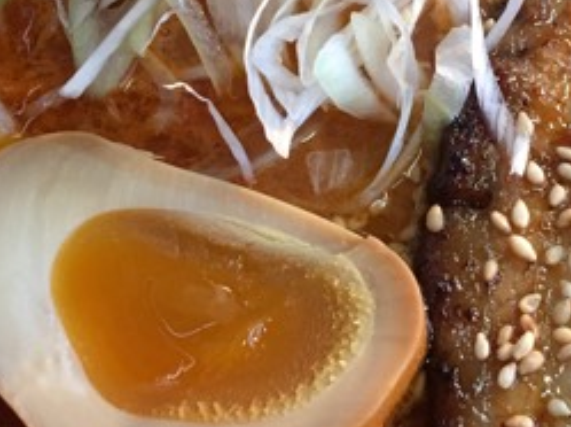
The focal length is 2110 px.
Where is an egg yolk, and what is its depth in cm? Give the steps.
Pixel: (205, 315)
Endpoints: (51, 292), (363, 338)
Size in pixels = √((363 − 51)² + (338 − 292)²) = 315 px
Real size ≈ 3.4 cm
Depth = focal length × real size / size in pixels = 2110 × 3.4 / 315 = 22.8 cm
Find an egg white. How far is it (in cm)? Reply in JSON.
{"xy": [40, 354], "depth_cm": 22.4}
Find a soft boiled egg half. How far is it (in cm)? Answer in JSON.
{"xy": [168, 313], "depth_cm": 22.5}
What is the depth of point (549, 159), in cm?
23.6
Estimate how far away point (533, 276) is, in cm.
22.9
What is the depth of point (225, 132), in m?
0.25
